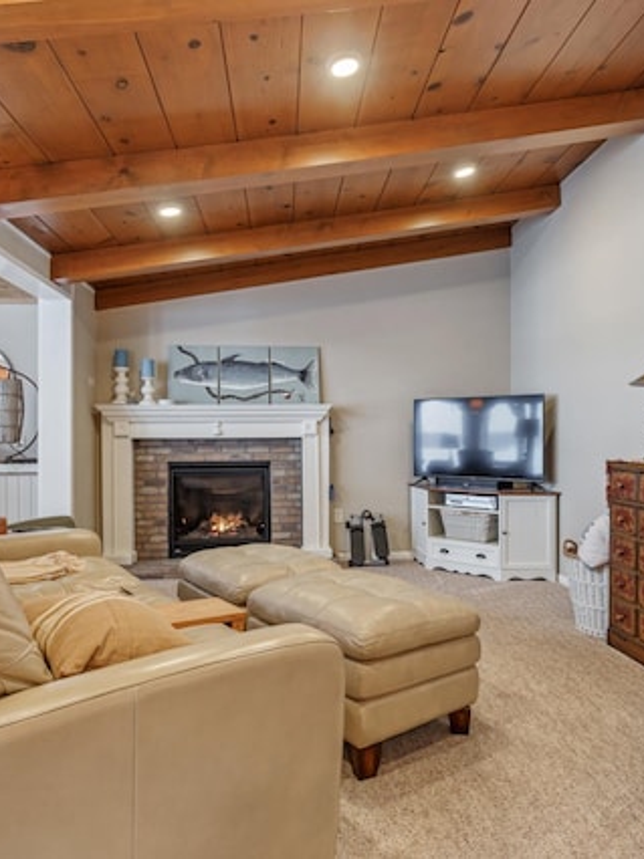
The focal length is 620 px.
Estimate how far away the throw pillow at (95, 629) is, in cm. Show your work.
Opposite edges: (35, 642), (159, 609)
Physical size ≈ 27.5 cm
Size in pixels = √((159 − 35)² + (642 − 609)²) = 128 px
Depth = focal length × physical size ÷ size in pixels = 620 × 27.5 ÷ 128 = 133.2 cm
